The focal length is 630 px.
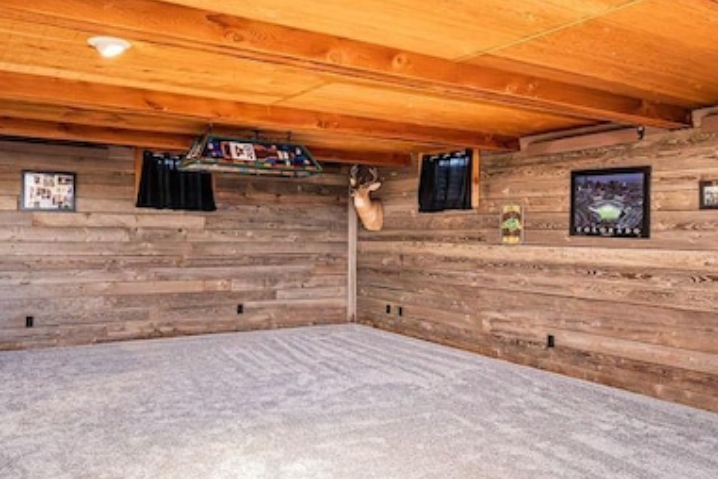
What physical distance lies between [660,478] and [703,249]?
7.34 feet

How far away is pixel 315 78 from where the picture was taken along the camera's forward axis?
4202 millimetres

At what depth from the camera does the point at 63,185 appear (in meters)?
6.96

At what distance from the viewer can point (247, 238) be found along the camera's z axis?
27.0ft

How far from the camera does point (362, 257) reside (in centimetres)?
889

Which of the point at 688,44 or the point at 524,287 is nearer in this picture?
the point at 688,44

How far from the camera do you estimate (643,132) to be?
213 inches

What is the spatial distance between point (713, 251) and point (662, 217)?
0.50 metres

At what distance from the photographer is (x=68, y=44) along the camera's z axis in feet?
11.3

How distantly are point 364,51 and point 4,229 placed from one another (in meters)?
5.06

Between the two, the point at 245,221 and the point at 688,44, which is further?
the point at 245,221

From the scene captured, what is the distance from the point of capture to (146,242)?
295 inches

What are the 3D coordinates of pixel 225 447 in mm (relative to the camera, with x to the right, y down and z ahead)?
(-803, 1246, 3672)

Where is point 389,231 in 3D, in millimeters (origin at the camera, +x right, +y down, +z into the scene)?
(389, -106, 8449)

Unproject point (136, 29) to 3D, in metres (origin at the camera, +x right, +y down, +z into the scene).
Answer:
(-1.02, -0.95, 2.84)

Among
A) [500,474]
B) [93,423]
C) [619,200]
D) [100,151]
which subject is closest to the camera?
[500,474]

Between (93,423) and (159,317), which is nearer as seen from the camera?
(93,423)

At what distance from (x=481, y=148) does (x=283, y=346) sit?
308 centimetres

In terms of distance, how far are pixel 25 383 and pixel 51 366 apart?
0.69 metres

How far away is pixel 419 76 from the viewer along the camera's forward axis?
3.72 metres

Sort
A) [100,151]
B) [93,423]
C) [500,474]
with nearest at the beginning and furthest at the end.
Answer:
[500,474] → [93,423] → [100,151]

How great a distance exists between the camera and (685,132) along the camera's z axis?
5.15 metres

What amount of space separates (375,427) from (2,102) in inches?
153
